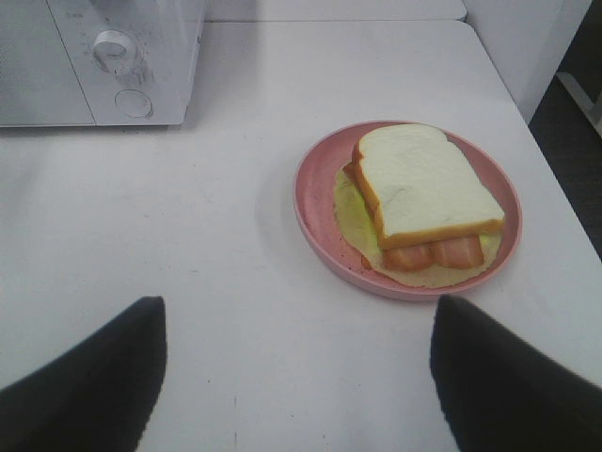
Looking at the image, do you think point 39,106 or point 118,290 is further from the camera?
point 39,106

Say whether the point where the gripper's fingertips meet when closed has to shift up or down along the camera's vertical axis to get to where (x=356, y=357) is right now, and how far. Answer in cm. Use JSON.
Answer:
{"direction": "down", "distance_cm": 8.4}

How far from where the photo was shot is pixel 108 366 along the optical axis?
0.086 metres

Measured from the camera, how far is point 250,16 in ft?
2.272

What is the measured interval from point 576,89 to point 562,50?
128.6cm

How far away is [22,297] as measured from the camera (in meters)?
0.394

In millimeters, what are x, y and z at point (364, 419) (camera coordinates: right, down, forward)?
(45, 150, 338)

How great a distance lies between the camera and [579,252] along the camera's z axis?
1.434 ft

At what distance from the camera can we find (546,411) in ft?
0.238

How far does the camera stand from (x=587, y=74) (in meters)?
1.693

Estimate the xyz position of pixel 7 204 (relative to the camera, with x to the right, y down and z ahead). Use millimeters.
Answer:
(-282, -4, 456)

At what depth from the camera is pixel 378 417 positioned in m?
0.339

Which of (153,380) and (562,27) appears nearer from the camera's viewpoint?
(153,380)

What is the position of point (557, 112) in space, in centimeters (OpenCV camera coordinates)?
(84.4, -31.8, 156.6)

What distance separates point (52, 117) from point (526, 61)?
532 millimetres

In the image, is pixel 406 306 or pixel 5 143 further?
pixel 5 143

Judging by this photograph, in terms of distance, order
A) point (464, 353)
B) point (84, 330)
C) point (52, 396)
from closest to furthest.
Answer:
point (52, 396) → point (464, 353) → point (84, 330)

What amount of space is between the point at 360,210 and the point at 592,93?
1.572 meters

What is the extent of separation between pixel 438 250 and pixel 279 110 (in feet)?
0.852

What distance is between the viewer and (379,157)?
43.7cm

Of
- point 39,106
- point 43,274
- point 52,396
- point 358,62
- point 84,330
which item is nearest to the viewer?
point 52,396

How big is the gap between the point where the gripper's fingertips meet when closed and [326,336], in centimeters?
26.7

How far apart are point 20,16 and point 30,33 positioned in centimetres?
1.6

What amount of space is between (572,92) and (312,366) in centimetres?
162.8

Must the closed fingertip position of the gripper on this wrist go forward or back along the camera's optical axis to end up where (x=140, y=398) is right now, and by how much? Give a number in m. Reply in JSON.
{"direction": "back", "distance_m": 0.019}

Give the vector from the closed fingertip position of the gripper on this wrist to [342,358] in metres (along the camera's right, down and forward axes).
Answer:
(0.032, 0.084, 0.246)

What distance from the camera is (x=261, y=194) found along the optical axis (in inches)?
18.56
